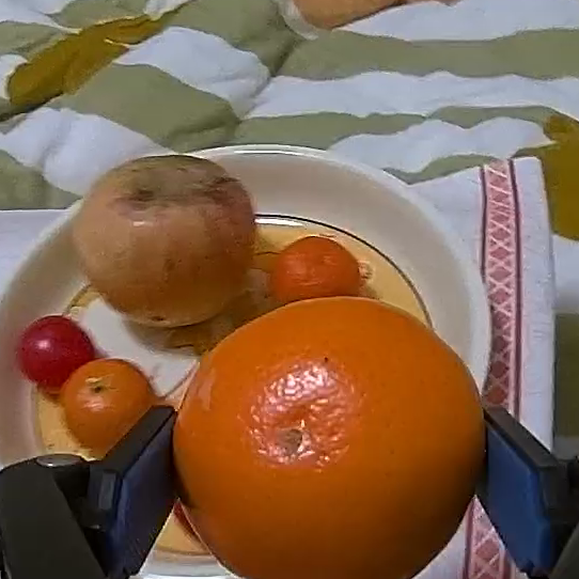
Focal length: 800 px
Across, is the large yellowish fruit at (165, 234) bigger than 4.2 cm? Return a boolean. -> true
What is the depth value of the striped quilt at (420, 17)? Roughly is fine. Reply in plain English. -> Seen from the camera, the striped quilt at (420, 17) lies at a depth of 83 cm.
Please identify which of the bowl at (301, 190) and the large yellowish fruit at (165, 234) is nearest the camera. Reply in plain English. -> Of the bowl at (301, 190) and the large yellowish fruit at (165, 234), the lower depth value goes to the large yellowish fruit.
